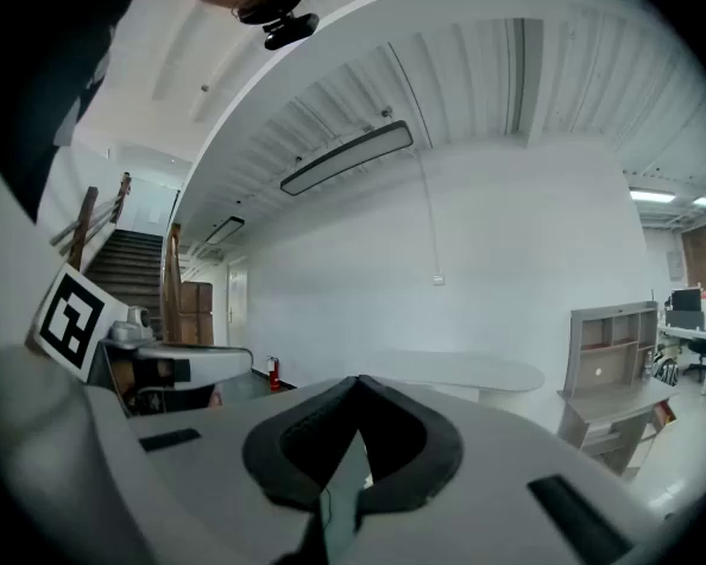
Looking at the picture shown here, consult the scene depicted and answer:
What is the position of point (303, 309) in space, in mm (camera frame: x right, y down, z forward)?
(-585, 323, 2072)

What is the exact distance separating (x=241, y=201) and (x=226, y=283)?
2.104 metres

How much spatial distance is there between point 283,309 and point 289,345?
18.66 inches

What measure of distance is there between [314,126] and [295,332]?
217.3 cm

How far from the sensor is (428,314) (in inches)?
52.27

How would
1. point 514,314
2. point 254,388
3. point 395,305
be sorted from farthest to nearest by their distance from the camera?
point 254,388 > point 395,305 > point 514,314

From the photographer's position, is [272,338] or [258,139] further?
[272,338]

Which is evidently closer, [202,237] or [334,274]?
[334,274]

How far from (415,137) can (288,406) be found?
6.394ft

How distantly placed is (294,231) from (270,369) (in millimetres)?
1887

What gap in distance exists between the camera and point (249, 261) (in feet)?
9.618

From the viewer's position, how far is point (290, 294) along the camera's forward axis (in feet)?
7.309

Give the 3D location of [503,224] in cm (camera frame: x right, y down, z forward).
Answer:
(111.0, -43.7, 105.9)

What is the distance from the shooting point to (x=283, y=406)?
7.3cm

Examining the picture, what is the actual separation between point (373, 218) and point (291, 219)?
127.6cm

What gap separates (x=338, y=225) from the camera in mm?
1891

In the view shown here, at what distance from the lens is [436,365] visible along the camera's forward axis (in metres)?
1.251

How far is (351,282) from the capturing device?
1742mm

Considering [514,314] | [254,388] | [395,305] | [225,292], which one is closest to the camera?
[514,314]

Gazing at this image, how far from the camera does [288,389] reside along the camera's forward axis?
2.153 m

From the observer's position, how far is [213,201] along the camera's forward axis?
2006 mm

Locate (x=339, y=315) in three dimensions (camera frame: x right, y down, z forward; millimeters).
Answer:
(-139, 337, 1789)
